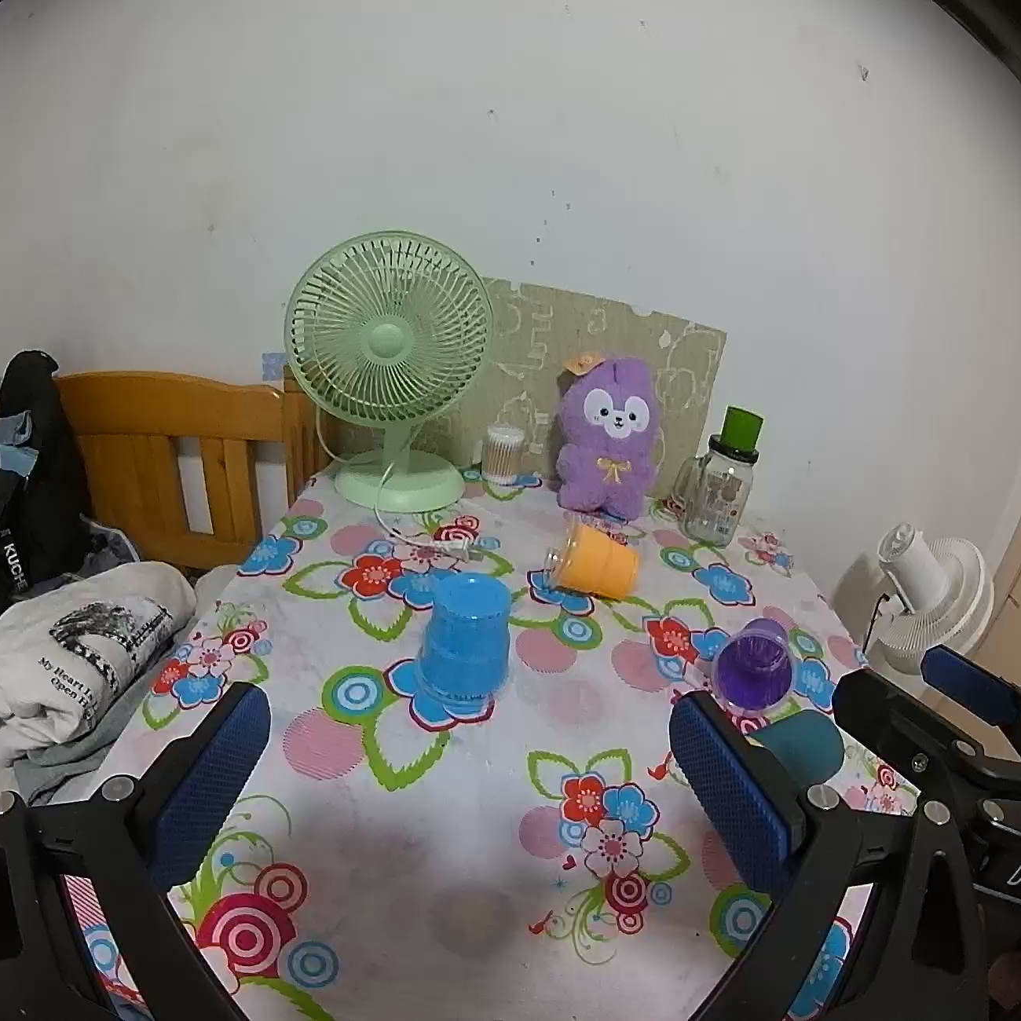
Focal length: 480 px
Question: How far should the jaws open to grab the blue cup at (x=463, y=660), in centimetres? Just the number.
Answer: 6.0

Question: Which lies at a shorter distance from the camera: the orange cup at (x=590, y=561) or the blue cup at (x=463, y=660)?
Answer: blue cup

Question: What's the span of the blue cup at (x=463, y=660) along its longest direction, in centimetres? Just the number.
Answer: 10.1

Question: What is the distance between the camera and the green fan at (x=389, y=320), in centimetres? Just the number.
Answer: 43.2

